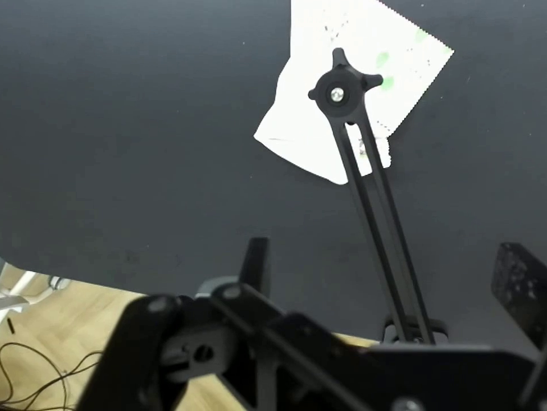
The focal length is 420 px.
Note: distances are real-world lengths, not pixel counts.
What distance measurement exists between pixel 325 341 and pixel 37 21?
56.0cm

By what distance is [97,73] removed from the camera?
510 mm

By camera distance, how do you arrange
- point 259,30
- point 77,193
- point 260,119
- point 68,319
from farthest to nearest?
point 68,319, point 77,193, point 260,119, point 259,30

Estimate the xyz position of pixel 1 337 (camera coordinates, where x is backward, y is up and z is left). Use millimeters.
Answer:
(-1992, -595, 1221)

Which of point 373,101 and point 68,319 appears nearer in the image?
point 373,101

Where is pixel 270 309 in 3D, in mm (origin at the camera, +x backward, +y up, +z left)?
(-107, -27, 1)

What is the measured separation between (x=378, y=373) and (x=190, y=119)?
0.456 meters

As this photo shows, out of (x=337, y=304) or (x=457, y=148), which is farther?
(x=337, y=304)

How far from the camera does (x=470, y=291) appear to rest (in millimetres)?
477

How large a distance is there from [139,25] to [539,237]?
1.629 ft

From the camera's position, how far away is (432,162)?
1.439 feet

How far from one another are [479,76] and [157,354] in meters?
0.413

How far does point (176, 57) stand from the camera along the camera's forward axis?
18.74 inches

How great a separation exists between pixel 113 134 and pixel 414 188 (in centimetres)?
36.7

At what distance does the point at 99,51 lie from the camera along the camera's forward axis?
19.64 inches

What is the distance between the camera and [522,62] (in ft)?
1.262

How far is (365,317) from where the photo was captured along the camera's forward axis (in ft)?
1.721

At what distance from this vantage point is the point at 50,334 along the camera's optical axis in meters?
1.904

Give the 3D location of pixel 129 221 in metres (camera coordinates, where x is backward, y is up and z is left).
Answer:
(-0.572, -0.022, 0.190)

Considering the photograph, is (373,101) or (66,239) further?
(66,239)

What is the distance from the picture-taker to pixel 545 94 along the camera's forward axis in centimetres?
38.8

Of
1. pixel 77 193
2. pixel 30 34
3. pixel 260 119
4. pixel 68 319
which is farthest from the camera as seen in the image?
pixel 68 319

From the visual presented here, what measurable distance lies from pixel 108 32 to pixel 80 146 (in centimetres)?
14.8
